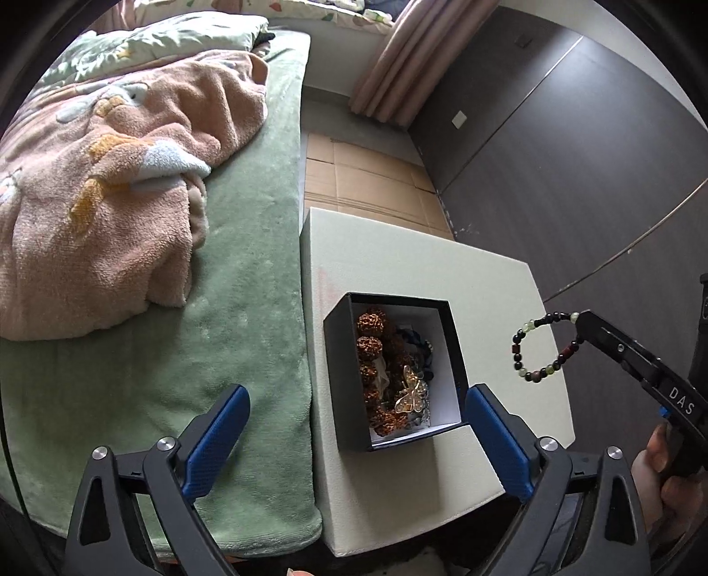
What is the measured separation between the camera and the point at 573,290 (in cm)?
62.9

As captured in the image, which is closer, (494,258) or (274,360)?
(274,360)

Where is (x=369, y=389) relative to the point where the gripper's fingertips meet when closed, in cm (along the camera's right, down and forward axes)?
(0.9, 2.2, 5.5)

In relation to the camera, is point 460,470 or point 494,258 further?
point 494,258

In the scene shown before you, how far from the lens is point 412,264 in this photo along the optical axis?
0.327 meters

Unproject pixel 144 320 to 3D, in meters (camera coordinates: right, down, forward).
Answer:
(-0.176, 0.010, 0.176)

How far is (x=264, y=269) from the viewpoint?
0.802ft

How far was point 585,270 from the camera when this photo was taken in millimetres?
587

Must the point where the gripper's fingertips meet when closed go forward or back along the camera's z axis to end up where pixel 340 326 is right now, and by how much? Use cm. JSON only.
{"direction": "forward", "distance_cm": 7.6}

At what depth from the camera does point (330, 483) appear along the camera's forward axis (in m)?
0.185

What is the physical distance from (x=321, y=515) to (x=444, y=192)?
1359 mm

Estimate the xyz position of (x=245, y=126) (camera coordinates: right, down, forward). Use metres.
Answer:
(-0.153, -0.251, 0.292)

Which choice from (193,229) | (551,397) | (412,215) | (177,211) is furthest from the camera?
(412,215)

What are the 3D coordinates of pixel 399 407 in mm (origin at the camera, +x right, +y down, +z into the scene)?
(35, 80, 208)

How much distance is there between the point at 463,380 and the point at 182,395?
22.8 cm

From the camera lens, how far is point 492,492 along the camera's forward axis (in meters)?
0.230

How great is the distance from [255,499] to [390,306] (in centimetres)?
18.9

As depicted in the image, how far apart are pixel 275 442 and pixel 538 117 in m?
1.218

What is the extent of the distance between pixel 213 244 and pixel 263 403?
0.507ft

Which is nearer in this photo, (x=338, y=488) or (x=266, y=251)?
(x=338, y=488)

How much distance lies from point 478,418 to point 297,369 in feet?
0.528

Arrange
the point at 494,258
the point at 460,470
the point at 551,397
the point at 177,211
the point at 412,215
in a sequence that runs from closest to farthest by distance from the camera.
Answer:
the point at 177,211 → the point at 460,470 → the point at 551,397 → the point at 494,258 → the point at 412,215

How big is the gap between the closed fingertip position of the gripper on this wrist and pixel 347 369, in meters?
0.062

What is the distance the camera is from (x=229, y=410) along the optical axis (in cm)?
9.1

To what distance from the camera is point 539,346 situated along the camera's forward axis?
1.230 ft

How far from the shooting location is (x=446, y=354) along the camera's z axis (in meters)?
0.234

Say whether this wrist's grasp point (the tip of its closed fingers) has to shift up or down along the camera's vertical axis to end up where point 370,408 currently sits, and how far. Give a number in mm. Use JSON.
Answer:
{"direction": "down", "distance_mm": 37}
